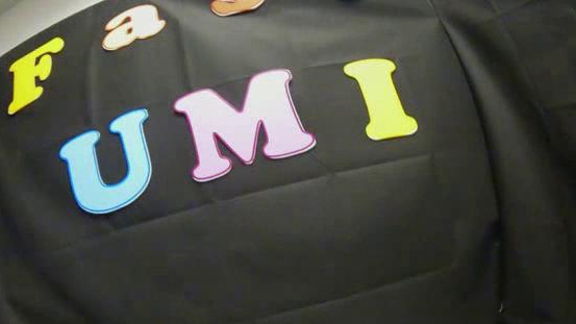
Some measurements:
Which one is closer to the lens, the surface at (48, 139) or the surface at (424, 273), in this image? surface at (424, 273)
For this image, determine the depth of the surface at (537, 90). I need it in mm. Leave out the unit. 738
Between the surface at (537, 90) and the surface at (424, 273), how far is it? I need it in mm. Leave out the unit. 679
